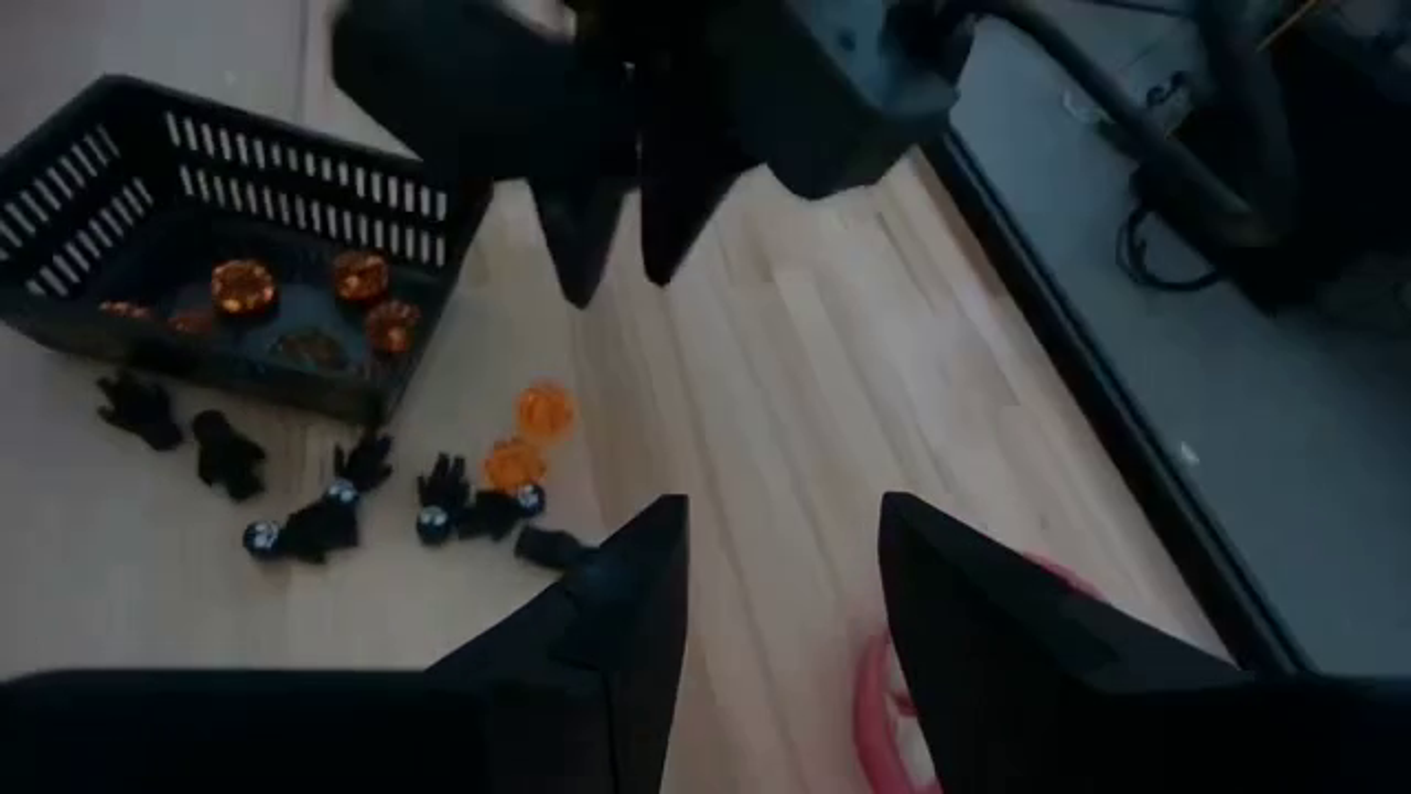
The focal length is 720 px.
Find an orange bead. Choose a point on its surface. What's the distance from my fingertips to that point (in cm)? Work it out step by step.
Where the fingertips would meet: at (783, 523), depth: about 10.9 cm
Orange bead: at (545, 404), depth: about 30.4 cm
Ahead = object depth - fingertip depth = 30.4 - 10.9 = 19.5 cm
Right of the fingertips: about -8.2 cm
Down from the fingertips: about -1.7 cm
Straight-line distance = sqrt(ahead^2 + right^2 + down^2) = sqrt(19.5^2 + (-8.2)^2 + (-1.7)^2) = 21.2 cm
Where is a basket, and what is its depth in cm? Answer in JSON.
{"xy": [164, 186], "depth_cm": 30.2}
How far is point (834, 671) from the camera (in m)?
0.275
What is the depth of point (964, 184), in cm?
47.2
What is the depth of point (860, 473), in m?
0.331
